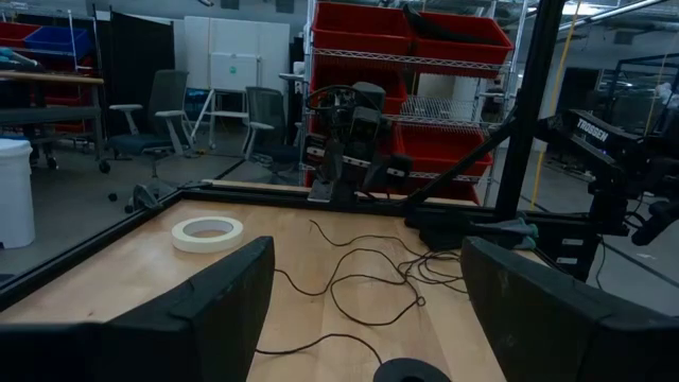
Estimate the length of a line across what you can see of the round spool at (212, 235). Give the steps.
Physical span: about 10.6 cm
Opposite edges: (172, 235), (241, 235)
Apparent span = 241 - 172 = 69 px
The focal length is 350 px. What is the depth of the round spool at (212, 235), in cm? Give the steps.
Distance = focal length * physical span / apparent span = 350 * 10.6 / 69 = 53.8 cm
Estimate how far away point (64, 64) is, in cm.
362.4
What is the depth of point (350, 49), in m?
1.66
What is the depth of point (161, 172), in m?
3.33
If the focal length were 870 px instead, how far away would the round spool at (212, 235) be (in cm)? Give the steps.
Distance = focal length * physical span / apparent span = 870 * 10.6 / 69 = 133.7 cm
